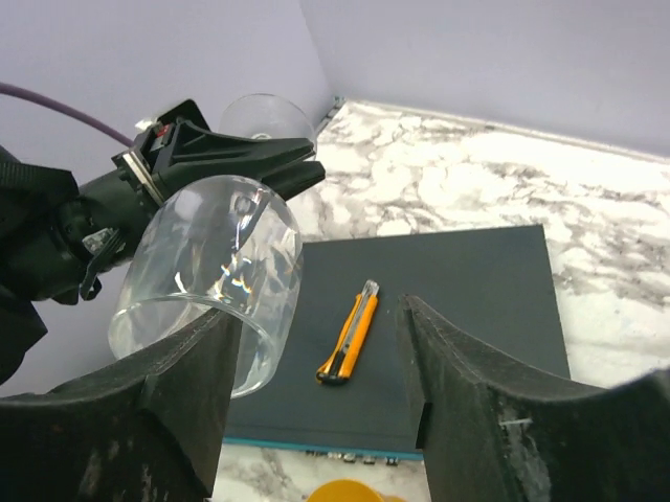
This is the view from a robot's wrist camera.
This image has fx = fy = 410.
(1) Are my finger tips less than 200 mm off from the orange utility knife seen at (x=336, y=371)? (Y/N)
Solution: N
